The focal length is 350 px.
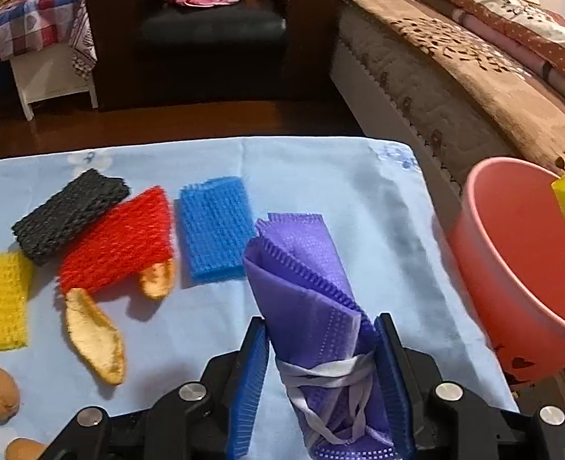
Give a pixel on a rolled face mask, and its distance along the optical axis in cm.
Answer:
(319, 315), 10.6 cm

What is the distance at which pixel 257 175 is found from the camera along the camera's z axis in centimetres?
30.2

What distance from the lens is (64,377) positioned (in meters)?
0.180

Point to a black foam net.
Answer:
(70, 215)

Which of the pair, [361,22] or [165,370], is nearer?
[165,370]

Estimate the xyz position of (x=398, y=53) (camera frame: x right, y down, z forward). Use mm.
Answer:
(283, -450, 785)

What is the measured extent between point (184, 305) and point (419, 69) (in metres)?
0.732

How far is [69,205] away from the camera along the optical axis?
0.238 metres

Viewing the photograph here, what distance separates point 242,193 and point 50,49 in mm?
1338

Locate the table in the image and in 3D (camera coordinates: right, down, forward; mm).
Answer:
[319, 166], at (33, -57, 315)

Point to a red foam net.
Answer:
(118, 240)

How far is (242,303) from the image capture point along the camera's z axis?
230 mm

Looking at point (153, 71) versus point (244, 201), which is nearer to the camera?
point (244, 201)

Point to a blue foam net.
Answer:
[214,230]

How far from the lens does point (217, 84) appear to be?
123.5cm

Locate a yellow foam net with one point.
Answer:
(1, 304)

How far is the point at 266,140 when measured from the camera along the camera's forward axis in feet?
1.067

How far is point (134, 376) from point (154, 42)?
1200 millimetres

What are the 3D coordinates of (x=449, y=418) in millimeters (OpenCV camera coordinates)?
(37, 43, 65)

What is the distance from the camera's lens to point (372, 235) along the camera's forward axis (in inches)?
10.78

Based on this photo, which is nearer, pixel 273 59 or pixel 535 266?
pixel 535 266

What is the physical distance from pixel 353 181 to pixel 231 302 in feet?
0.508

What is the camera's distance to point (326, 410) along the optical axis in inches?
4.11
